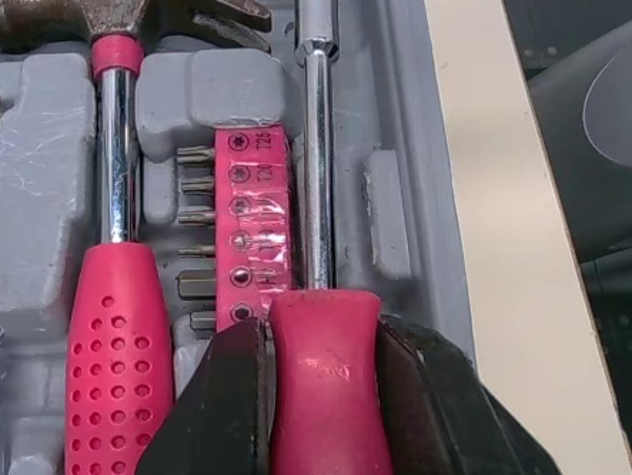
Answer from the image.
What's the range from the camera to the spot at pixel (395, 72)? Report lengths in centimetres. Format: JSON
=> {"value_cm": 13.1}
Report the point-to-point distance between the spot at pixel (422, 385) and the spot at pixel (421, 431). Report lengths in centimetres. Format: JSON
=> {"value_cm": 0.6}
what is distance between the spot at pixel (395, 72) and the spot at pixel (223, 435)
Report lengths in centimetres. Format: JSON
=> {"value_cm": 9.5}
Please verify whether the lens is less than 10 cm from the spot at pixel (223, 435). Format: JSON
=> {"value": true}
Camera distance of the spot at pixel (26, 442)? Report lengths in centimetres. Format: JSON
=> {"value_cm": 10.7}
